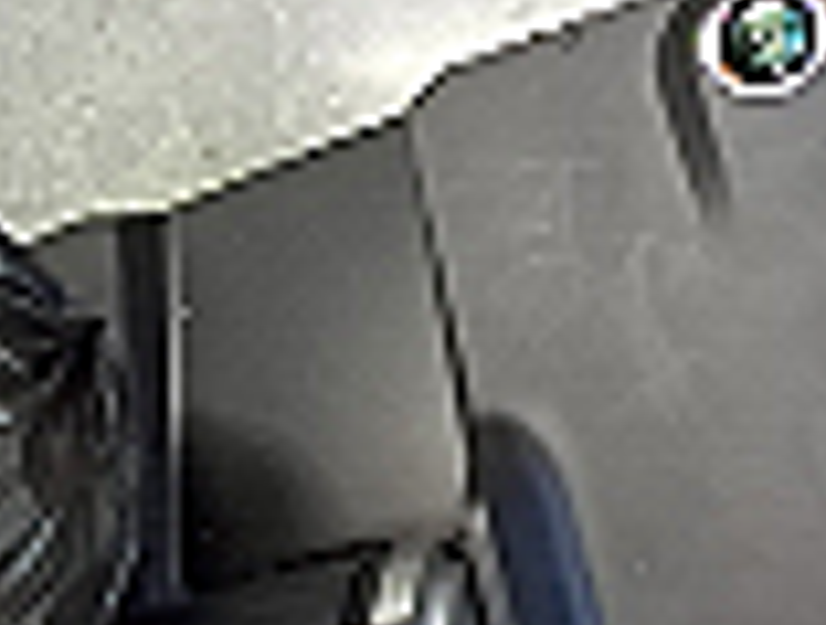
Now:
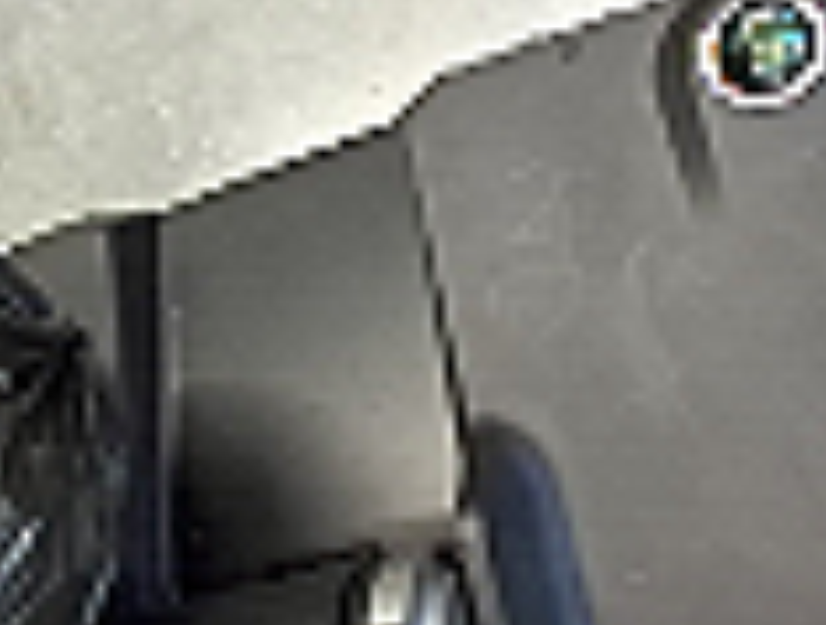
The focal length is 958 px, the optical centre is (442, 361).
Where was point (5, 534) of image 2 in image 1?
[26, 524]
